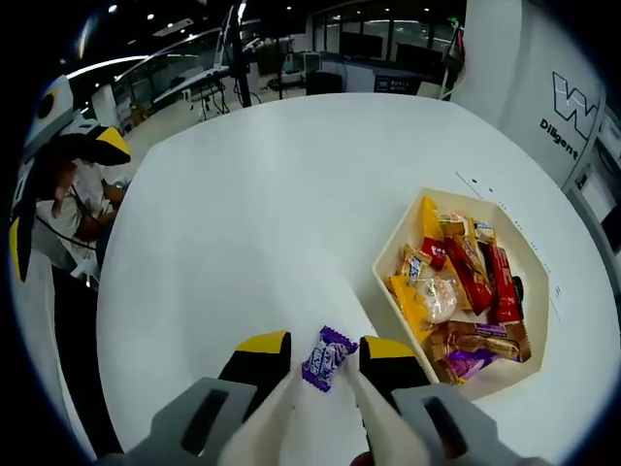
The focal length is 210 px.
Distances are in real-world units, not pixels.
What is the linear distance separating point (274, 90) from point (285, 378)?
430.1cm

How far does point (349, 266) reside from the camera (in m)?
0.173

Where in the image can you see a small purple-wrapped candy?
(327, 358)

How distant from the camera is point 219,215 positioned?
0.687 ft

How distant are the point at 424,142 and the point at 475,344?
35.3cm

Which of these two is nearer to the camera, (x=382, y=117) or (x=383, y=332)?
(x=383, y=332)

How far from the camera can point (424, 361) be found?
0.311 ft

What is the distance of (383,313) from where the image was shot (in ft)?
0.486

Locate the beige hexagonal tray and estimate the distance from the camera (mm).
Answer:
(385, 254), 142 mm

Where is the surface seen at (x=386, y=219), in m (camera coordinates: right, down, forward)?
(0.066, -0.022, 0.203)

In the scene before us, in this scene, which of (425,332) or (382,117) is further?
(382,117)

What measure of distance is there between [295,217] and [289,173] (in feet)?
0.260

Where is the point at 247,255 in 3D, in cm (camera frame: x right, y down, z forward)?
(-6.8, 1.3, 17.9)

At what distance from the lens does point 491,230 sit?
6.87 inches

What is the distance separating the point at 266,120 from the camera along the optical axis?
0.368m

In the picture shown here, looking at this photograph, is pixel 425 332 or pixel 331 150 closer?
pixel 425 332

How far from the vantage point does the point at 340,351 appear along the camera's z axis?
127 millimetres

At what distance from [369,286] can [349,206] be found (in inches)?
3.61

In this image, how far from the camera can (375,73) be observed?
4.646 feet
